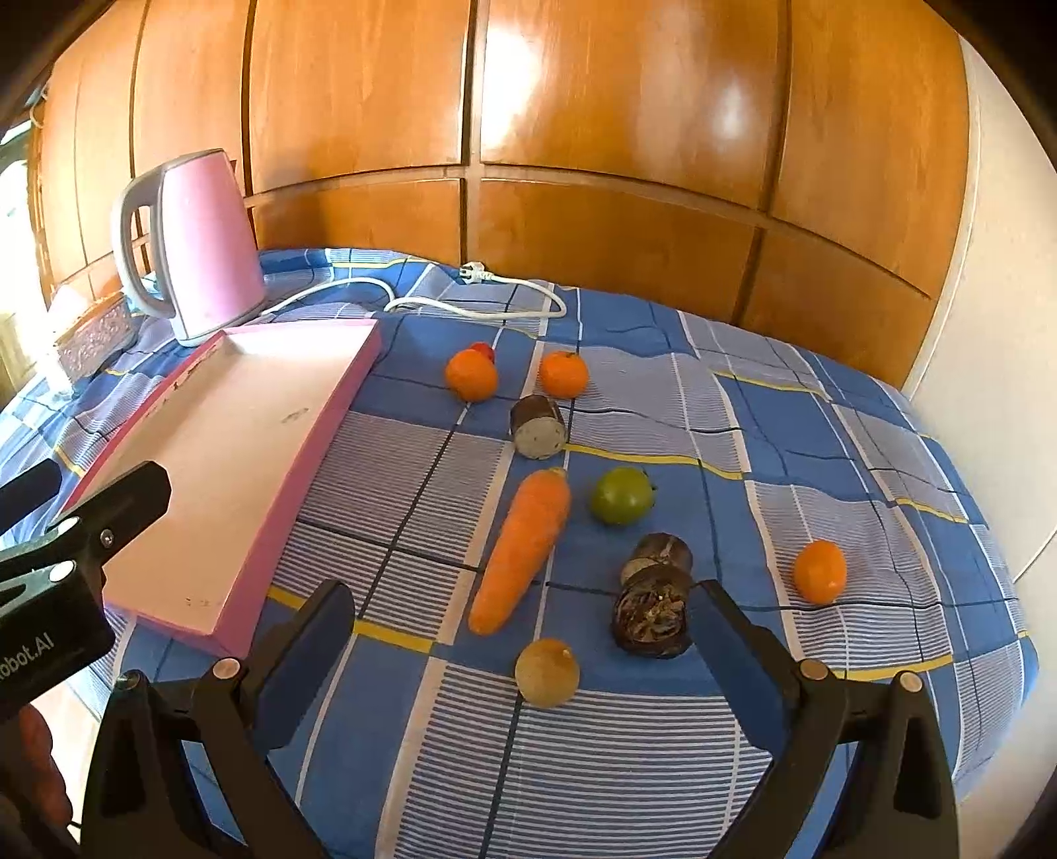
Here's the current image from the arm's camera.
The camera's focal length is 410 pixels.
In a depth map from this camera where larger values mean farther, would the green fruit seen at (x=621, y=496) have a larger value than the small yellow fruit seen at (x=545, y=672)?

Yes.

If you set aside whichever of the green fruit seen at (x=621, y=496) and the small yellow fruit seen at (x=545, y=672) is farther from the camera, is the small yellow fruit seen at (x=545, y=672) what remains?

Yes.

Cropping slivers off the image's upper edge, which object is lost sooner, the green fruit seen at (x=621, y=496) or the small yellow fruit seen at (x=545, y=672)?

The green fruit.

If you had to point to where the blue checked cloth seen at (x=768, y=448) isn't, would you point left or right of centre?

Left.

